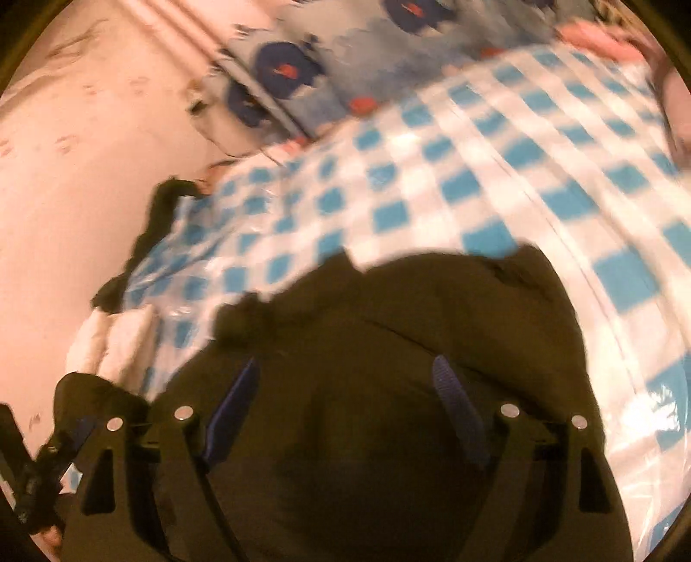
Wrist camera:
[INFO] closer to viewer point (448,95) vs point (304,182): Point (448,95)
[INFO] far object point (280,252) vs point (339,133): Point (339,133)
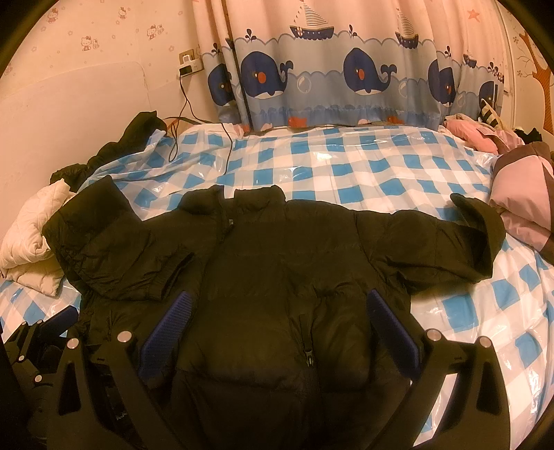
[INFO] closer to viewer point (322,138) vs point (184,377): Point (184,377)
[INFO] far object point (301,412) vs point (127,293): Point (127,293)
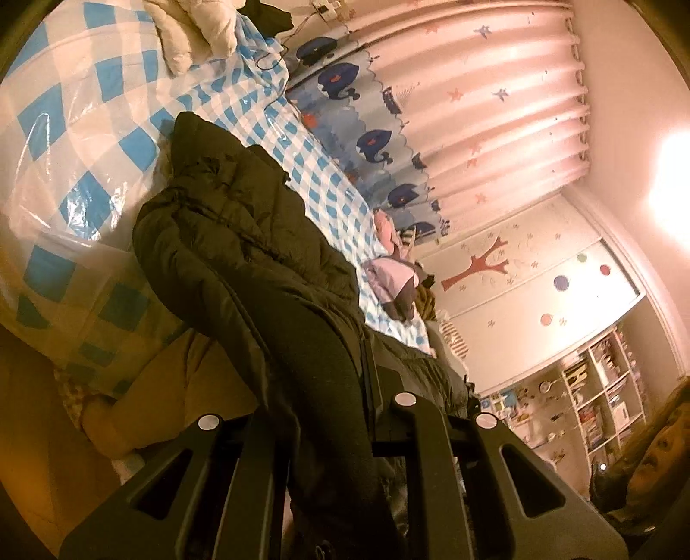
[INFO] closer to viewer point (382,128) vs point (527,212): Point (382,128)
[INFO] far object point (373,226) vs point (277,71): Point (373,226)
